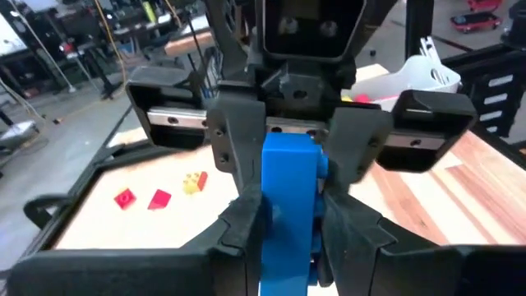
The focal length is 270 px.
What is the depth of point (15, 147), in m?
3.482
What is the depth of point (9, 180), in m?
2.875
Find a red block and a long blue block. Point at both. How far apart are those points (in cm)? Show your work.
Red block: pixel (161, 196), depth: about 47.4 cm
Long blue block: pixel (294, 164), depth: about 9.2 cm
Difference across the image: about 21.0 cm
Depth difference = 47.4 - 9.2 = 38.2 cm
Straight-line distance = sqrt(difference across the image^2 + depth difference^2) = sqrt(21.0^2 + 38.2^2) = 43.6 cm
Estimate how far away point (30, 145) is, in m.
3.588
